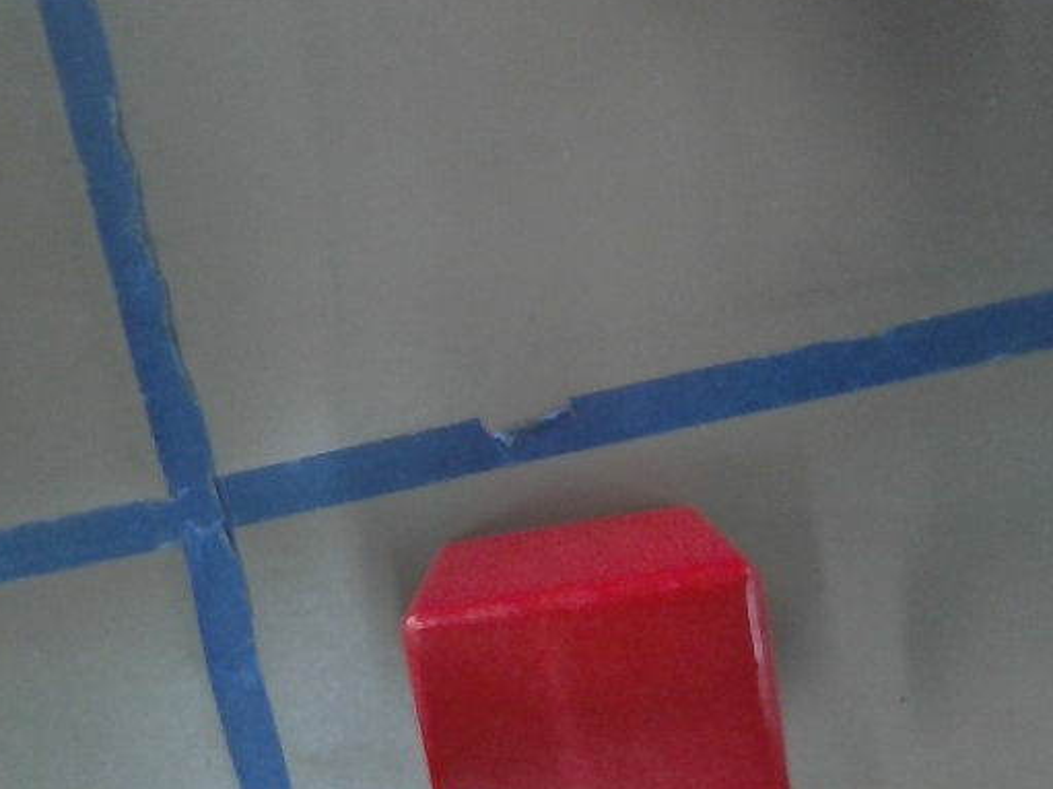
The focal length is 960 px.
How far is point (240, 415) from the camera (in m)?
0.173
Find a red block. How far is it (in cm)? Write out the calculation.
Location: (594, 662)
Edges: (428, 748), (776, 695)
Size in pixels = sqrt((776 - 428)**2 + (748 - 695)**2) = 352 px
Physical size ~ 4.8 cm
Depth = focal length * physical size / size in pixels = 960 * 4.8 / 352 = 13.1 cm
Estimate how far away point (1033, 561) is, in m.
0.175
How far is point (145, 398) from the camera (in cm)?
17.3
